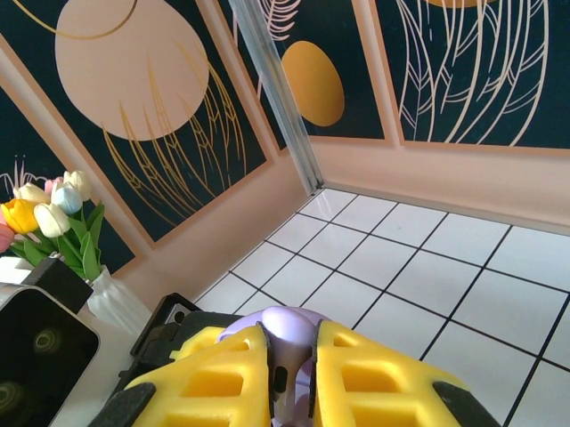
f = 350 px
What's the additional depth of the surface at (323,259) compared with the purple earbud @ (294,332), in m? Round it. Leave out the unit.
0.55
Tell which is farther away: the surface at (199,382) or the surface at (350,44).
surface at (350,44)
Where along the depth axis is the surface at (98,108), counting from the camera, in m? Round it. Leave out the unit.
0.58
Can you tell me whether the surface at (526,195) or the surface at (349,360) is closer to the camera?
surface at (349,360)
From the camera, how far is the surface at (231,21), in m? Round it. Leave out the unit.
0.69
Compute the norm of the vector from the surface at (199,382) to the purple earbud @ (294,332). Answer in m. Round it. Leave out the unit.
0.03
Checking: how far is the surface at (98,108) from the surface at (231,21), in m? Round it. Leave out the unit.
0.31
